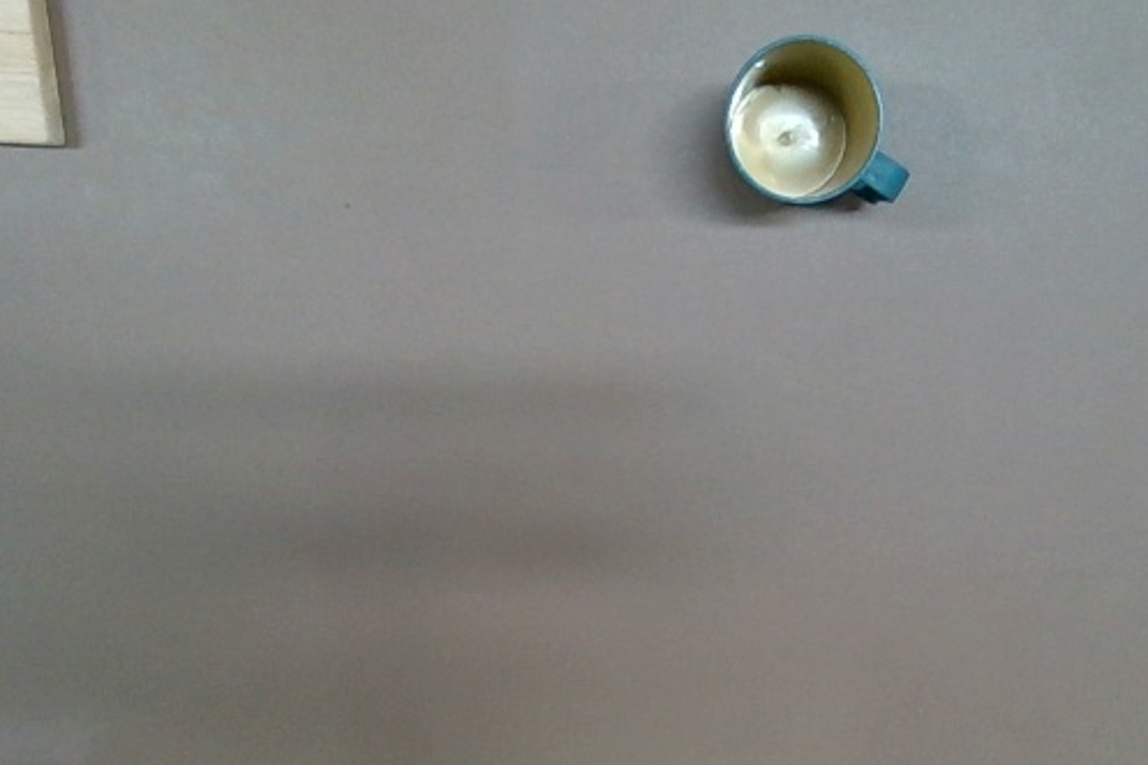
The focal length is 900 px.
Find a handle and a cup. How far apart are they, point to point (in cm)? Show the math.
Handle: at (883, 181), depth ~ 51.7 cm
Cup: at (804, 109), depth ~ 54.2 cm
Offset across the image ~ 6.7 cm
Depth offset = 54.2 - 51.7 = 2.5 cm
Total distance = sqrt(offset across the image**2 + depth offset**2) = sqrt(6.7**2 + 2.5**2) = 7.2 cm
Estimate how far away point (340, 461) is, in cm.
62.2
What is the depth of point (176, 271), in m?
0.59
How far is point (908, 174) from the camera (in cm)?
54.8
